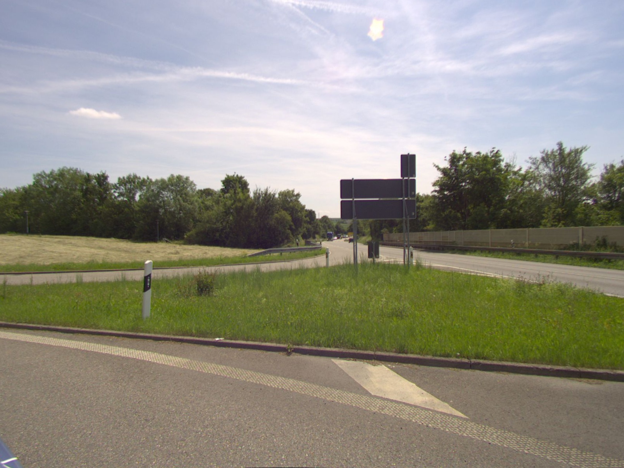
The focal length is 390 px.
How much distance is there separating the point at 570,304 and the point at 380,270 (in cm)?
637

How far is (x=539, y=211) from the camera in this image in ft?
120

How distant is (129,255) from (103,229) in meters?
33.4

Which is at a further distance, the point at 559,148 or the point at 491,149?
the point at 491,149

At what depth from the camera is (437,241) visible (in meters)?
46.3

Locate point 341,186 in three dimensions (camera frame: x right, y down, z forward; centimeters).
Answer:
(113, -183, 1542)

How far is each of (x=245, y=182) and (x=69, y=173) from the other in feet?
105

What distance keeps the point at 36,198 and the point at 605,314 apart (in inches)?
3004

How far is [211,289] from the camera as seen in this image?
334 inches

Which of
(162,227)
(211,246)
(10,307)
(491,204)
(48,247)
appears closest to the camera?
(10,307)

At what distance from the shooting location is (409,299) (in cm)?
808

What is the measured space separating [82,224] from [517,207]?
6169cm

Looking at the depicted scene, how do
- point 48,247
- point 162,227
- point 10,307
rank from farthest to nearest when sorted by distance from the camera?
point 162,227
point 48,247
point 10,307

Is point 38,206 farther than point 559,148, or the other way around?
point 38,206

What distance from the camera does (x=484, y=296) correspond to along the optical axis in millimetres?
8600

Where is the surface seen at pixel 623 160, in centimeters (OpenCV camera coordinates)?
(2702, -628, 3586)

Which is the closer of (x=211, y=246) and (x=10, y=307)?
(x=10, y=307)

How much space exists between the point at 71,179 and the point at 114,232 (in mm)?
13977

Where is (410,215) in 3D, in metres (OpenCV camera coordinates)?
(3.84, -0.71, 15.64)

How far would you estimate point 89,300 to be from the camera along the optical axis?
8.44 m

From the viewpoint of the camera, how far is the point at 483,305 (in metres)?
7.42

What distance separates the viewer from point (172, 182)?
56.6m

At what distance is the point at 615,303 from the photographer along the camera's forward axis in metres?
7.65
